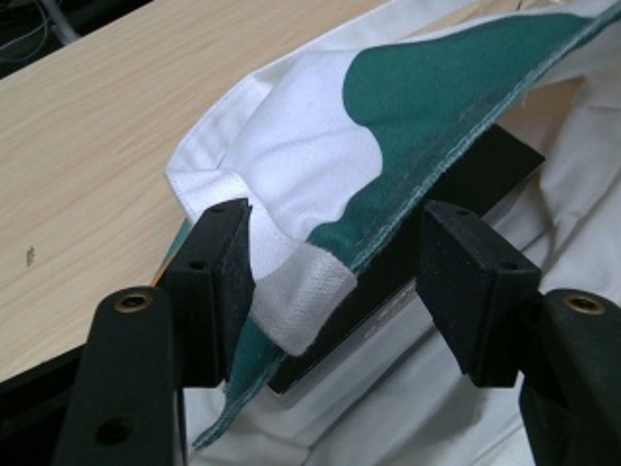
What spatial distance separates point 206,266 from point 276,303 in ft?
0.140

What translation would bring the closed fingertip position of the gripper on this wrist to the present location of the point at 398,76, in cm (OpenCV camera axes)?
(3.0, -7.1, 7.4)

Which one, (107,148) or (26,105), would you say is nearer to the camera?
(107,148)

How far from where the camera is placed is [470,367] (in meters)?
0.083

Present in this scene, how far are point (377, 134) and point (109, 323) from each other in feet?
0.440

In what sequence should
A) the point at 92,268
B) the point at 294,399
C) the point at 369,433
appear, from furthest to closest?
the point at 92,268
the point at 294,399
the point at 369,433

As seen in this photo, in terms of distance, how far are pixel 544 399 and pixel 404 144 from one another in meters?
0.114

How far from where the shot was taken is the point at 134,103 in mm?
363

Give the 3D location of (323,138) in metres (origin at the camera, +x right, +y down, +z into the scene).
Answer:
(0.005, -0.040, 0.179)

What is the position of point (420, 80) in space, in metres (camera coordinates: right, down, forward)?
(0.047, -0.065, 0.180)

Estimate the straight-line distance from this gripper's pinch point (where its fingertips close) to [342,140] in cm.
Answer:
7.6

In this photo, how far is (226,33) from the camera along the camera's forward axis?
1.330 ft

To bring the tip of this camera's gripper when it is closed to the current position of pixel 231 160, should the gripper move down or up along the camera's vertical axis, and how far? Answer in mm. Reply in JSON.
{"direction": "up", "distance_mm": 36}

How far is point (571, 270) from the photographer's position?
21.5 centimetres

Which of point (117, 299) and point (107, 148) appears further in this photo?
point (107, 148)

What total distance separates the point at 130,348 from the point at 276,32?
1.300 feet

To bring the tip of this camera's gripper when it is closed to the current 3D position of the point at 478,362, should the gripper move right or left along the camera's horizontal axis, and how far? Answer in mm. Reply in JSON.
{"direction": "right", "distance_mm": 23}

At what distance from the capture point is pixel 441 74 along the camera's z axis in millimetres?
176

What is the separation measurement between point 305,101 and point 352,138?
36mm

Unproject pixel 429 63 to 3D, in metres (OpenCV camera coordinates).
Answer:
(0.052, -0.073, 0.182)

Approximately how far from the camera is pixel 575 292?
7.4 cm

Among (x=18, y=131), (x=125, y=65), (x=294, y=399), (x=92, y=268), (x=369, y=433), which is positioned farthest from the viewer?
(x=125, y=65)

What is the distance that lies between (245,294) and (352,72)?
0.447 feet

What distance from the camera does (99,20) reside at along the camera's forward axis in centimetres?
160.7

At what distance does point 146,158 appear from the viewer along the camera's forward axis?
328 millimetres

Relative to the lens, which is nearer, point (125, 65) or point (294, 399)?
point (294, 399)

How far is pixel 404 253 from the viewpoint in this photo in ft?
0.663
